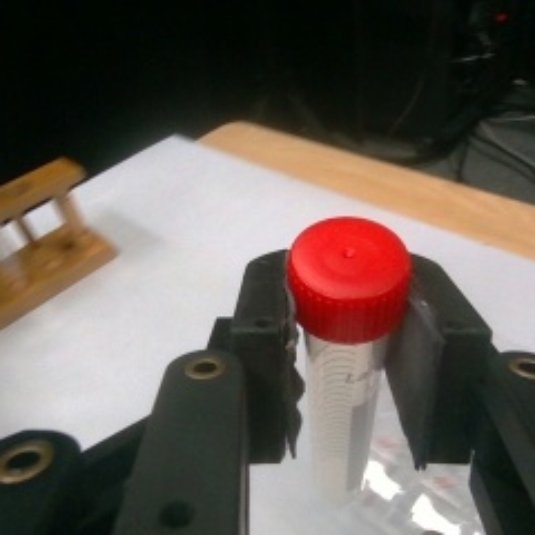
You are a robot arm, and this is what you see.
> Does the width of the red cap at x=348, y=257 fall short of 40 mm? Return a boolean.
True
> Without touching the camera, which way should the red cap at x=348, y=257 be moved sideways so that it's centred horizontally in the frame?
Left.
